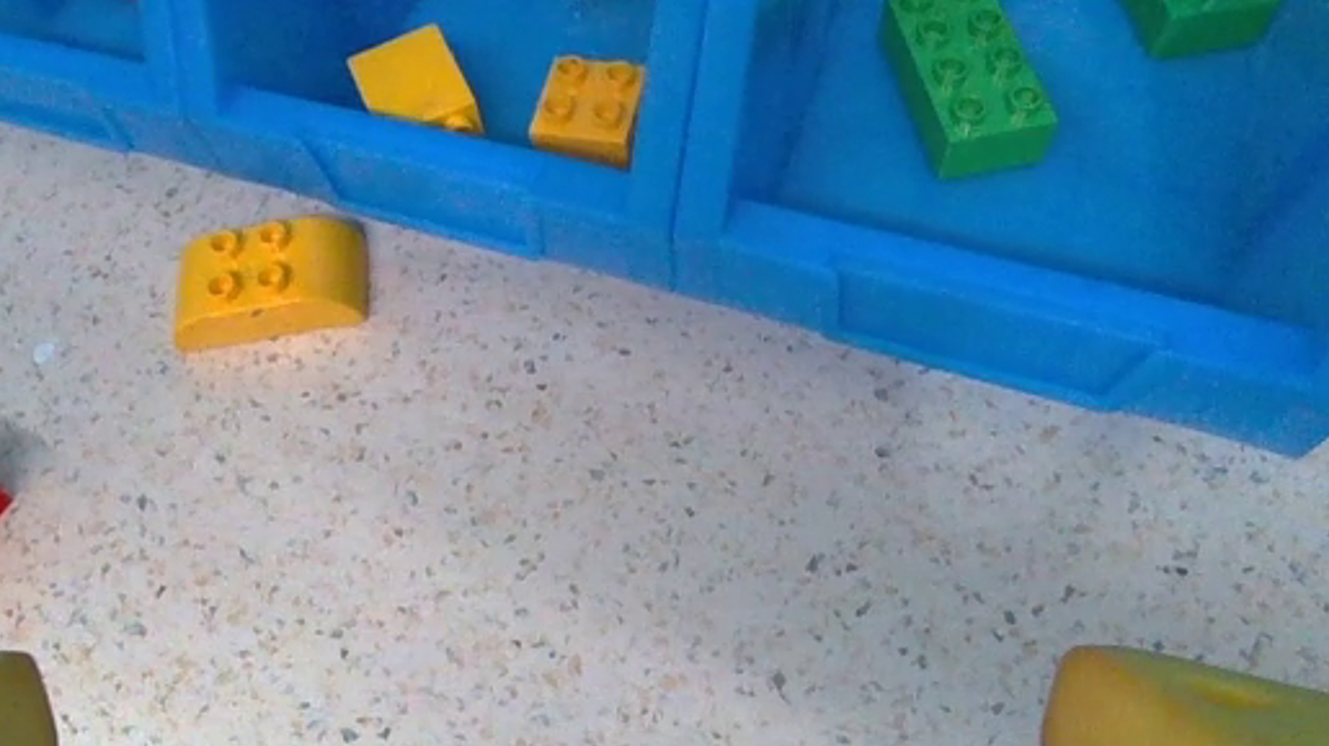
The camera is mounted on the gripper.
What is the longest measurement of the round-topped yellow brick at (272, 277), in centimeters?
6.0 centimeters
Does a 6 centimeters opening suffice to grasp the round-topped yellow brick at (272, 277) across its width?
Yes
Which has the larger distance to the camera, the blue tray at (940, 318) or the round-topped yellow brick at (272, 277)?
The round-topped yellow brick
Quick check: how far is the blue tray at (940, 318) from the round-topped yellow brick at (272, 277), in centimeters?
19.2 centimeters
